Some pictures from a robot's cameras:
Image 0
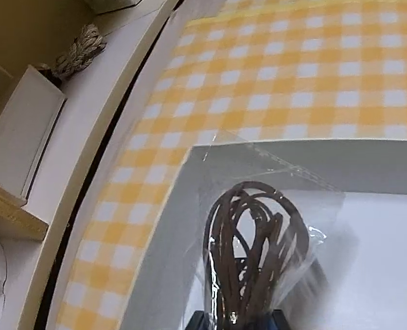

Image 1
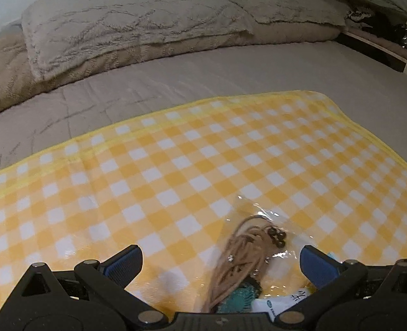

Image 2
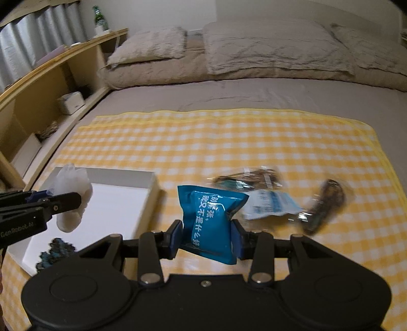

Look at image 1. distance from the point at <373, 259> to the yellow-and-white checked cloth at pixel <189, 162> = 23 centimeters.
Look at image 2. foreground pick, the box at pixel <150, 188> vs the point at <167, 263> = The point at <167, 263>.
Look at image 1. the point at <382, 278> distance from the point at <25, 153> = 41 centimeters.
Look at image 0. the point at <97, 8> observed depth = 64 centimeters.
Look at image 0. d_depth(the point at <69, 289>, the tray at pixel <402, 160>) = 10 centimeters.
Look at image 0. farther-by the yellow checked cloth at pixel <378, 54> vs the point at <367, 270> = 10 centimeters.
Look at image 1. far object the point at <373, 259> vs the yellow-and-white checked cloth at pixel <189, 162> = The yellow-and-white checked cloth at pixel <189, 162>.
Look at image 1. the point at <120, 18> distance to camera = 51 centimeters.
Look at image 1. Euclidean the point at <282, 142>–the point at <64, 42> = 53 centimeters.
